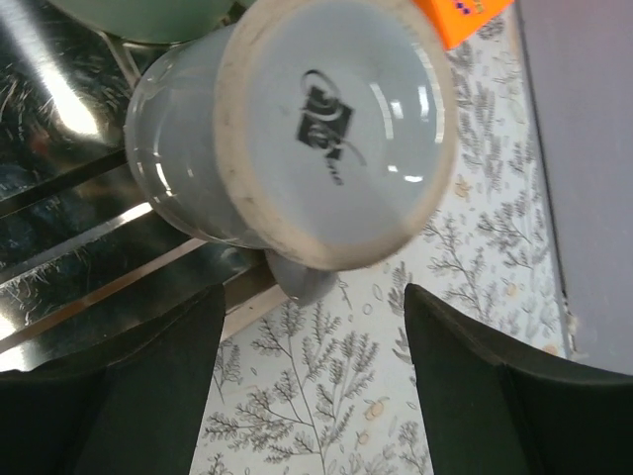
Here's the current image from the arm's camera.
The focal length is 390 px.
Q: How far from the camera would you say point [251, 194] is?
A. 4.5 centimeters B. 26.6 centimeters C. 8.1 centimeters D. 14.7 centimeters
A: C. 8.1 centimeters
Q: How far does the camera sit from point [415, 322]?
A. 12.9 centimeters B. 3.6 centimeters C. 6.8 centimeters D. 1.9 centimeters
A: A. 12.9 centimeters
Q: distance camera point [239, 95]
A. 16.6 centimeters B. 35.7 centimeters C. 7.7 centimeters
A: C. 7.7 centimeters
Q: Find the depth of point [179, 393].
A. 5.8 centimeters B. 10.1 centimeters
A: B. 10.1 centimeters
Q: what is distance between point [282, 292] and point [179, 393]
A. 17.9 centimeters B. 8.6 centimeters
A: B. 8.6 centimeters
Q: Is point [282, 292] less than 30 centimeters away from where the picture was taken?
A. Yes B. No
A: A. Yes
